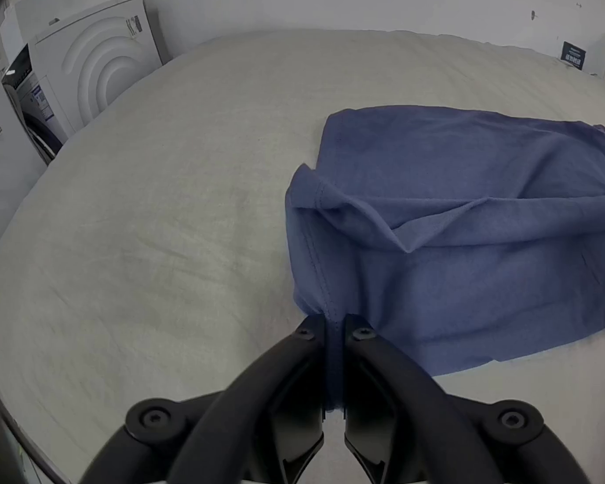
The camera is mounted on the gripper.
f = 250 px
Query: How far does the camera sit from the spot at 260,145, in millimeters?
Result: Approximately 252 mm
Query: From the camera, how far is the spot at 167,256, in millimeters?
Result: Approximately 192 mm
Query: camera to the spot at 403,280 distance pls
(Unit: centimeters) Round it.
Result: Approximately 15 cm
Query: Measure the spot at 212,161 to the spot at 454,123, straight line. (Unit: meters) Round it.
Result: Approximately 0.27 m
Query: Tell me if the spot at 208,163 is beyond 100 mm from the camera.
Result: Yes
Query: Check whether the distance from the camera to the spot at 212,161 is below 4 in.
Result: No
